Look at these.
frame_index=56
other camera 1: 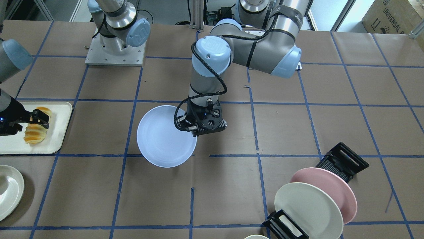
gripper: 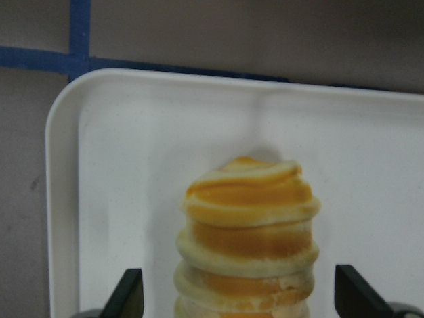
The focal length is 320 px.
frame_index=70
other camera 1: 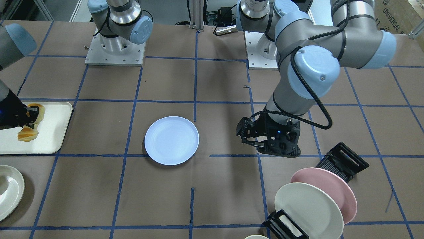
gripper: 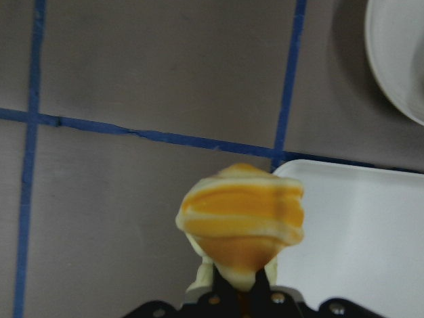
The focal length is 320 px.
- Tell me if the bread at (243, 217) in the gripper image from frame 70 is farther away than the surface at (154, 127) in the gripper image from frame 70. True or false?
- false
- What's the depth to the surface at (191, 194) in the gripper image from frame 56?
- 141 mm
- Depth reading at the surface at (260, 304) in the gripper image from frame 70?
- 112 mm
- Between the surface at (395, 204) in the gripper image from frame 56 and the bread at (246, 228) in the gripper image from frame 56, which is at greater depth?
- the surface at (395, 204) in the gripper image from frame 56
